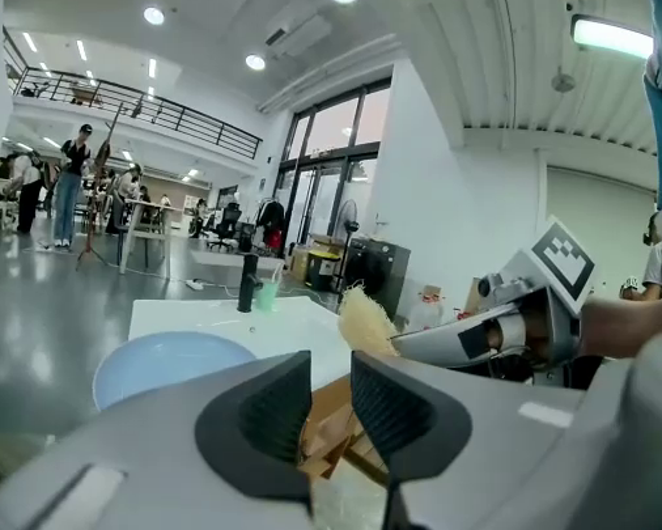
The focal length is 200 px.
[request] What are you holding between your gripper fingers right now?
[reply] Nothing, the fingers look empty.
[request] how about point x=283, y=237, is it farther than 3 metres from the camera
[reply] Yes
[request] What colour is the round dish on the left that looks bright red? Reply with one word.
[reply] Blue
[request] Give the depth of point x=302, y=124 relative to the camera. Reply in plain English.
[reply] The depth of point x=302, y=124 is 4.70 metres.
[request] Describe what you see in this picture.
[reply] A fisheye view past two black gripper fingers shows a white surface with a light blue round dish and a second hand-held device beside a tan bristly object, in a large hall with people, tables and a railed upper level.
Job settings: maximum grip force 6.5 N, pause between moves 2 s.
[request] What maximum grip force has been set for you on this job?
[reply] 6.5 N
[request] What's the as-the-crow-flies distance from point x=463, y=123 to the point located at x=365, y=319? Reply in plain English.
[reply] The estimated distance from the point located at x=365, y=319 to point x=463, y=123 is 3.05 metres.
